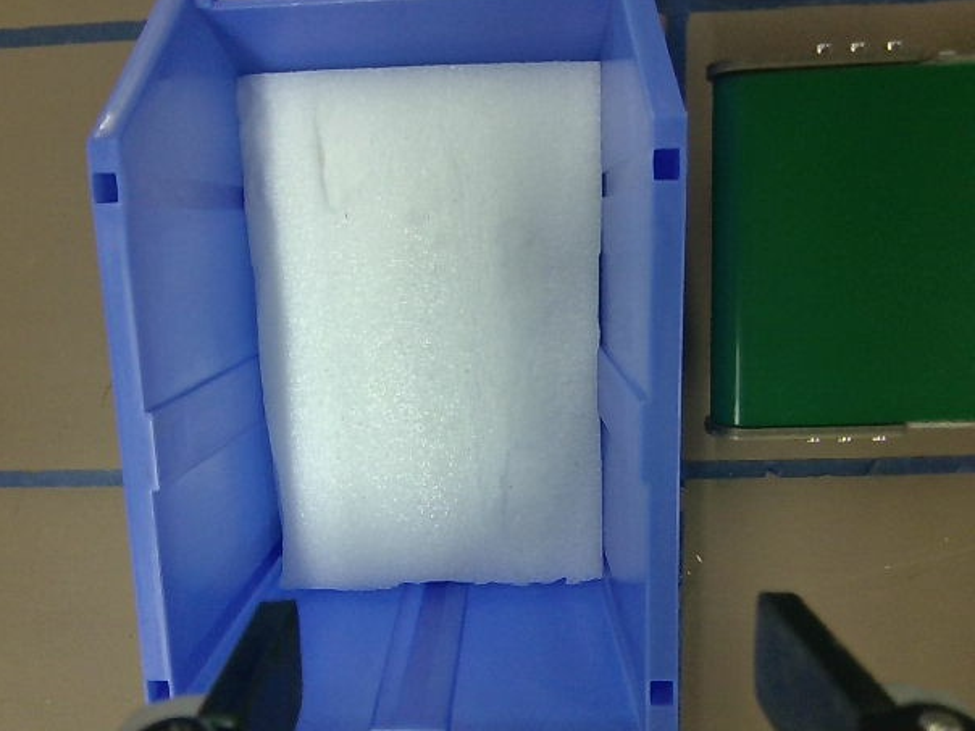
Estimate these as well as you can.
the foam at (423, 199) along-axis offset from the fingertips - 212 mm.
the blue plastic bin at (438, 654) distance along gripper axis - 165 mm.
the foam at (423, 199) lateral displacement from the gripper axis - 33 mm to the left.
finger alignment to the blue plastic bin at (438, 654) - 25 mm to the left, 100 mm down.
